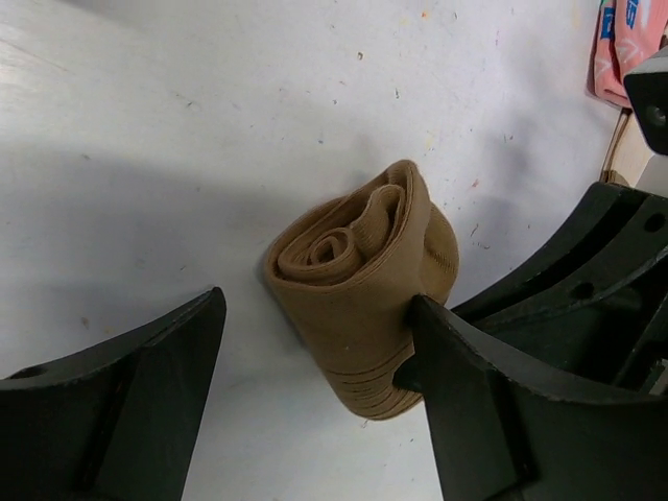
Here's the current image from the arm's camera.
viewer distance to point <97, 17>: 11cm
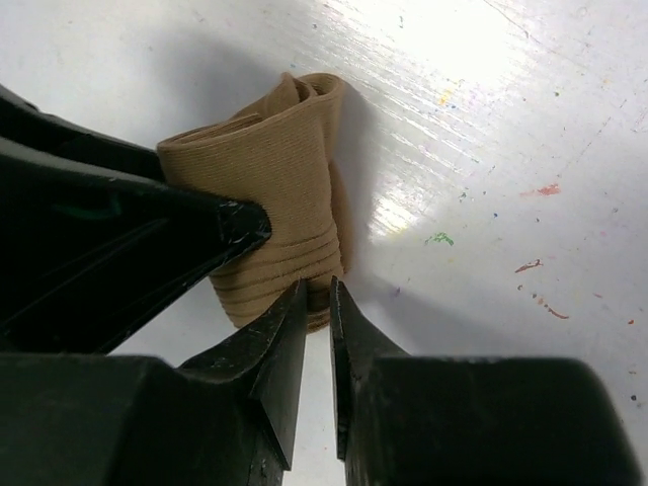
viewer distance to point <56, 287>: 11cm
